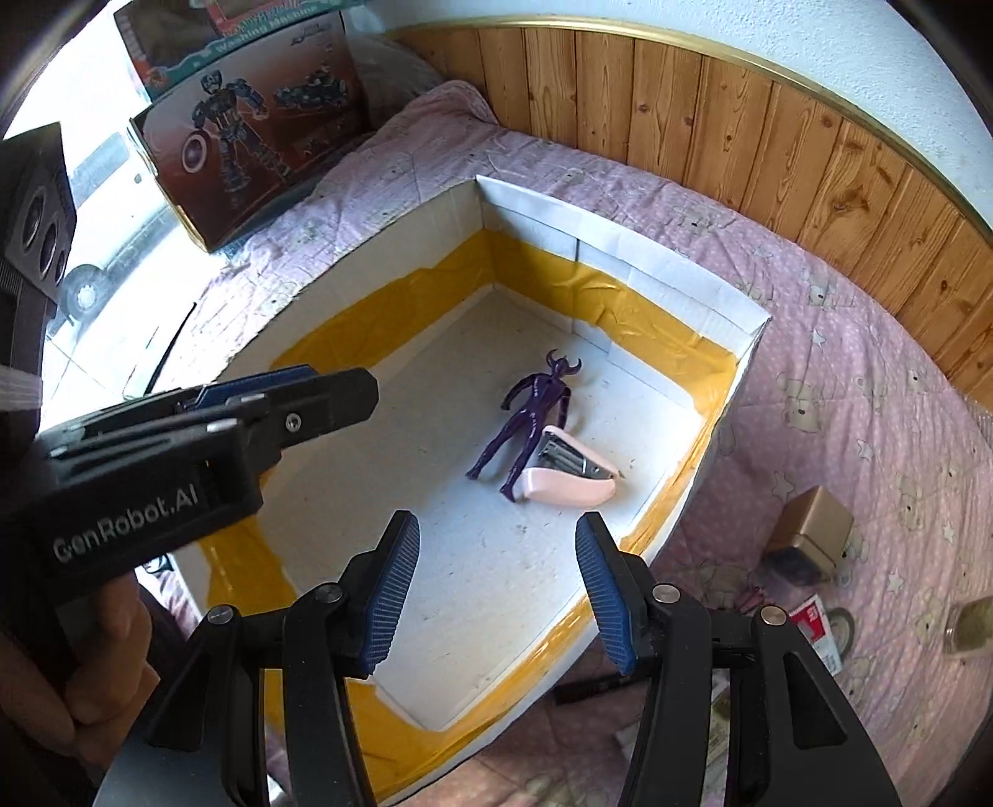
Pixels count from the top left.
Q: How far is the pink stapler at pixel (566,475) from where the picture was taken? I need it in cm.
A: 23.3 centimetres.
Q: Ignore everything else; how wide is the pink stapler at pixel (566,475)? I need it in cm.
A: I'd estimate 5.5 centimetres.
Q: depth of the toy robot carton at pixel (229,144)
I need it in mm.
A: Roughly 399 millimetres.
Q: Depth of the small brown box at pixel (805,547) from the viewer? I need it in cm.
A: Around 17.1 centimetres.
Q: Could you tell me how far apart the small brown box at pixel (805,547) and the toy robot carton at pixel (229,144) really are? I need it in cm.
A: About 88.4 centimetres apart.
